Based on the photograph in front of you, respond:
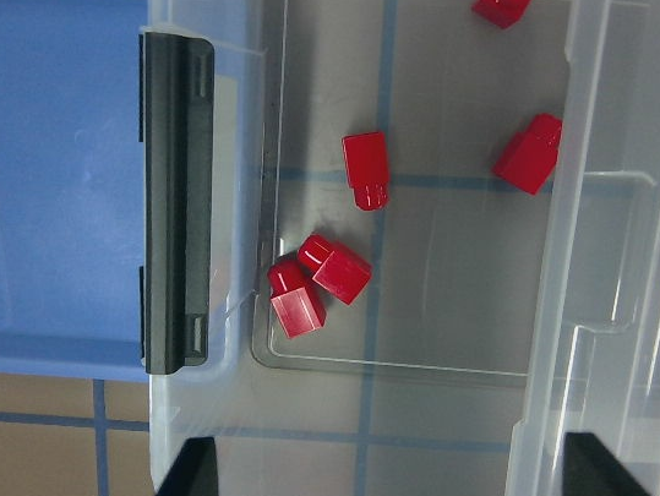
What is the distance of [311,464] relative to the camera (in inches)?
20.30

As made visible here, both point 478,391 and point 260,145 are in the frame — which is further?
point 478,391

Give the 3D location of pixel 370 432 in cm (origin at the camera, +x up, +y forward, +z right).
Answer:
(-16.4, 50.4, 3.6)

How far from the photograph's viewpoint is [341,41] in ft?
1.401

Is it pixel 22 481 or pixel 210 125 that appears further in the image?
pixel 22 481

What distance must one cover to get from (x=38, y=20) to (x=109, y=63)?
0.061m

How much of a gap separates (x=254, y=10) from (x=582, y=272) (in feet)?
1.079

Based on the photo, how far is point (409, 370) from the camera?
0.488 metres

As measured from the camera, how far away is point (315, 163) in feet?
1.477

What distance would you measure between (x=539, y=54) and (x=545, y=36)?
14 millimetres

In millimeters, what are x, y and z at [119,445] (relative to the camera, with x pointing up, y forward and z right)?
(-179, 521, -191)

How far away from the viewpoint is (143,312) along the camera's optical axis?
1.016ft

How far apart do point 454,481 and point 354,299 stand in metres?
0.196

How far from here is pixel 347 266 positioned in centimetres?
43.1

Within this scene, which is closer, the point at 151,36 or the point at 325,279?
the point at 151,36

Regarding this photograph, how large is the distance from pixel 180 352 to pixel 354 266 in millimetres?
163

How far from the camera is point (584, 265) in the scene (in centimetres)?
46.0

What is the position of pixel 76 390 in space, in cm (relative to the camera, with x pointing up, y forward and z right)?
(-12.6, 51.0, -22.5)

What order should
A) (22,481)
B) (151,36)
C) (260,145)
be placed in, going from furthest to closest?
(22,481) → (260,145) → (151,36)

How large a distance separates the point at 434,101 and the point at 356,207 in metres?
0.102

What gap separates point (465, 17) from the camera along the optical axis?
16.49 inches

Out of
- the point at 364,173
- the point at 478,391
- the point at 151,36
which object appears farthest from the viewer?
the point at 478,391

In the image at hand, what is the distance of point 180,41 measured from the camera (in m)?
0.272
